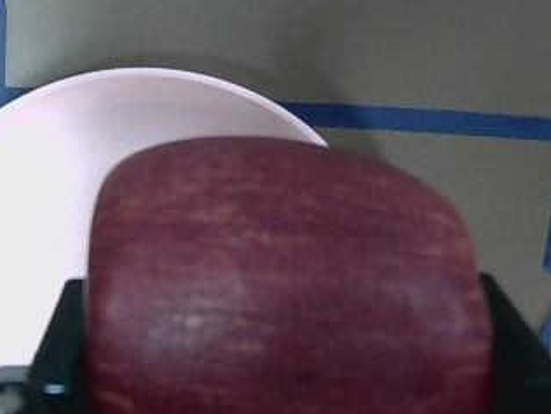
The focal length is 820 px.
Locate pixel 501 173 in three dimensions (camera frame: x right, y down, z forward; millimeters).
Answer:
(94, -14, 348)

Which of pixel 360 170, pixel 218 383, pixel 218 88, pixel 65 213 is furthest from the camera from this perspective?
pixel 65 213

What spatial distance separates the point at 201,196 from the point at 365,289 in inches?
1.11

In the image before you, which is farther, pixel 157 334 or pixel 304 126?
pixel 304 126

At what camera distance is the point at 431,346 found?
12.3 centimetres

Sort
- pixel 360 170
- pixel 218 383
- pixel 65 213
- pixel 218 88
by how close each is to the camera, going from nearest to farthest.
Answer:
pixel 218 383
pixel 360 170
pixel 218 88
pixel 65 213

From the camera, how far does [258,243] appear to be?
0.121 metres

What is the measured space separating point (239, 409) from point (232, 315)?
0.013m

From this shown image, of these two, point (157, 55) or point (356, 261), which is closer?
point (356, 261)

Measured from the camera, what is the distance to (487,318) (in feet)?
0.451

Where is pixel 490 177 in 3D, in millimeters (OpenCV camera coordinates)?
(90, -13, 349)

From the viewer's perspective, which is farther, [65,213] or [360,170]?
[65,213]

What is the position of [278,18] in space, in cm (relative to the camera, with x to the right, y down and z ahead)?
(0.1, -7.5, 32.1)

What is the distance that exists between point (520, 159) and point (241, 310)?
0.842ft

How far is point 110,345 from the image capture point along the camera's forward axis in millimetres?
119

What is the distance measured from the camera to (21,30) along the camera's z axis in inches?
12.33

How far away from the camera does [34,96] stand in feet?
0.968

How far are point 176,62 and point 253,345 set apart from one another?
223 mm

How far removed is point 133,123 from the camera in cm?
32.0

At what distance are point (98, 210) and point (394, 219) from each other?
1.92 inches

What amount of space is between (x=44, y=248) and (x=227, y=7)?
12.4 centimetres

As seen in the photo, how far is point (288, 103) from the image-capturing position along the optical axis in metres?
0.331

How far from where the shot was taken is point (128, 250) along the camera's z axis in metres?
0.124
